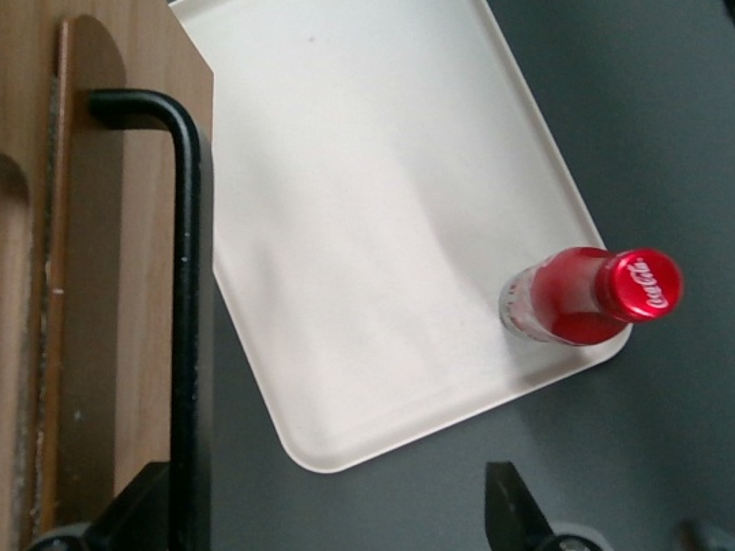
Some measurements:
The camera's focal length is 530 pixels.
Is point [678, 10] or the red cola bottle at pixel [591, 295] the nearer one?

the red cola bottle at pixel [591, 295]

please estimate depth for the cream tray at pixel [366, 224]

0.402 m

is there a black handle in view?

yes, on the left

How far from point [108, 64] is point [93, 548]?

0.132 m

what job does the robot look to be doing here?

probably picking or placing a bottle

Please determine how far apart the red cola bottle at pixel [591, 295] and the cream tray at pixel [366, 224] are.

0.205 m

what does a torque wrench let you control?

how tight a fastener gets

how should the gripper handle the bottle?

Grip it firmly around the body and keep it upright so it doesn't tip.

